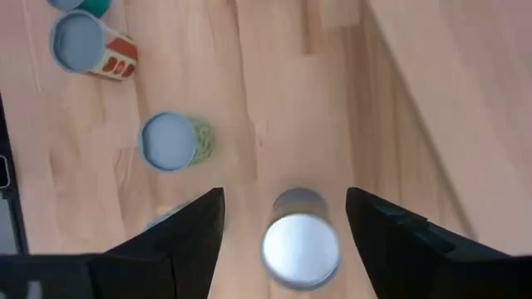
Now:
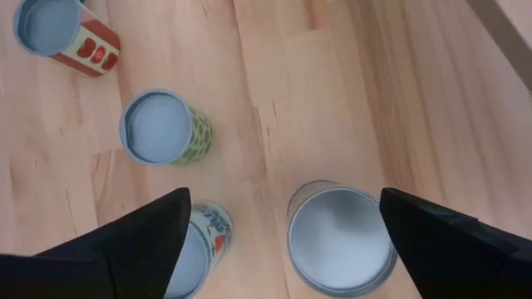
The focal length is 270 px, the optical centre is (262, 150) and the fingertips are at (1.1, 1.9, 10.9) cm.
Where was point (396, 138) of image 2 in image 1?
[369, 154]
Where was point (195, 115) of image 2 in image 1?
[199, 132]
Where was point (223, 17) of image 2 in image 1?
[228, 40]
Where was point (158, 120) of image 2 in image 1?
[169, 136]
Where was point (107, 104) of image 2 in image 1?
[126, 104]
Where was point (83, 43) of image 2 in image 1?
[107, 61]
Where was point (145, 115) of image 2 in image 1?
[158, 130]
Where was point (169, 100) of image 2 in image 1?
[177, 121]
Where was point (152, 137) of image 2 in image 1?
[164, 149]
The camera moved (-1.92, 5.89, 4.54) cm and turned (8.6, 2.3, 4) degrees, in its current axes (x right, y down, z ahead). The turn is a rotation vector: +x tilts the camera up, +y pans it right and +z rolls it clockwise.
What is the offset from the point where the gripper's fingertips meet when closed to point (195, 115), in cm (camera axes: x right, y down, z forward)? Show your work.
In image 1: (199, 132)
Lens distortion: small
Corrected for the turn = (199, 132) rotated by (-8.6, -2.3, -4) degrees = (188, 177)
Disparity in y = 177 - 115 = 62 px
Pixels from centre = 177 - 150 = 27 px
Depth = (focal length × move down - pixels from centre × move ahead) / disparity = (270 × 5.89 - 27 × 4.54) / 62 = (1590.3 - 122.58) / 62 = 1467.72 / 62 = 23.7 cm
Right of the camera = (x - centre x) × depth / focal length = (195 - 262) × 23.7 / 270 = -5.9 cm
Down from the camera = (y - centre y) × depth / focal length = (115 - 150) × 23.7 / 270 = -3.1 cm
Offset = (right, down, depth) - fingertips = (-5.9, -3.1, 23.7) - (1.1, 1.9, 10.9) = (-7.0, -5.0, 12.8) cm
Between the fingers? no
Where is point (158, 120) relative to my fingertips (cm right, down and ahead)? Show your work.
In image 1: (169, 136)
Lens distortion: small
Corrected for the turn = (169, 136) rotated by (-8.6, -2.3, -4) degrees = (157, 184)
Disparity in y = 184 - 120 = 64 px
Pixels from centre = 184 - 150 = 34 px
Depth = (focal length × move down - pixels from centre × move ahead) / disparity = (270 × 5.89 - 34 × 4.54) / 64 = (1590.3 - 154.36) / 64 = 1435.94 / 64 = 22.4 cm
Right of the camera ≈ -8.8 cm
Down from the camera ≈ -2.6 cm
Offset = (right, down, depth) - fingertips = (-8.8, -2.6, 22.4) - (1.1, 1.9, 10.9) = (-9.9, -4.5, 11.5) cm
Between the fingers? no
